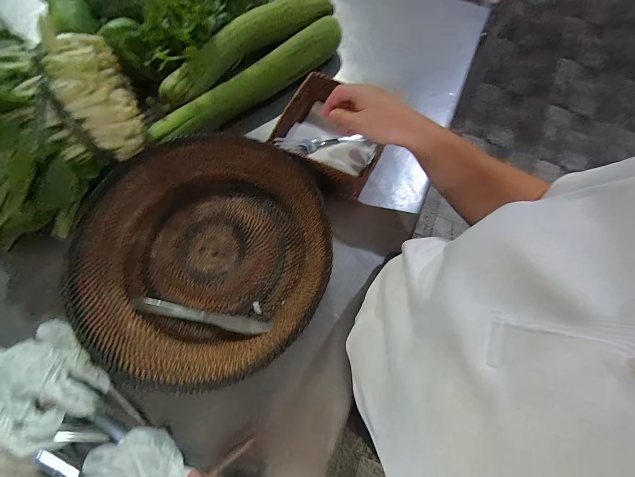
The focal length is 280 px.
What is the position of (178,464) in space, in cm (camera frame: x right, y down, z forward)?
(-15.4, 25.2, 31.3)

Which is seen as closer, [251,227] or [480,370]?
[480,370]

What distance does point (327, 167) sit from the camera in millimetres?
385

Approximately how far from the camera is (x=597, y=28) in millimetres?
1828

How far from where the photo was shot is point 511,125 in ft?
5.391

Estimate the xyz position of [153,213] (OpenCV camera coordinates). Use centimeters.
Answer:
(-24.7, -3.8, 42.3)

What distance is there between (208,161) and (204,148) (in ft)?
0.066

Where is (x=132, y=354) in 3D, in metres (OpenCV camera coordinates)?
(-0.213, 0.134, 0.324)

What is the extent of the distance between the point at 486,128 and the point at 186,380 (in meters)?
1.893

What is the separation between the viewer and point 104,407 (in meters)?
0.332

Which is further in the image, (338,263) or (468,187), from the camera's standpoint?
(338,263)

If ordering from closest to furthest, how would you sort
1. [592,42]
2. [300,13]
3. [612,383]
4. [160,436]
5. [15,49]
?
1. [612,383]
2. [160,436]
3. [15,49]
4. [300,13]
5. [592,42]

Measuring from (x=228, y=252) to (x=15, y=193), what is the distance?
0.910 feet

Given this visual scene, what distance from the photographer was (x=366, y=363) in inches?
10.12

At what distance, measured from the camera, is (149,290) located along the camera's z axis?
1.229ft

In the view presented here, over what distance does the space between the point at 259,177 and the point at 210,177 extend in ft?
0.264

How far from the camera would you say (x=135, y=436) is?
308 millimetres

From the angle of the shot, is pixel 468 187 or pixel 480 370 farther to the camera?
pixel 468 187

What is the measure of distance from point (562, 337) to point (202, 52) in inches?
22.27

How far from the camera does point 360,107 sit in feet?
1.143

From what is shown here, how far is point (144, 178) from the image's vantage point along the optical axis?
409 millimetres

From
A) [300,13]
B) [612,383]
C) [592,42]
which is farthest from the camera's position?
[592,42]

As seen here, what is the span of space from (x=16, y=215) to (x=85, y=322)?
190 millimetres
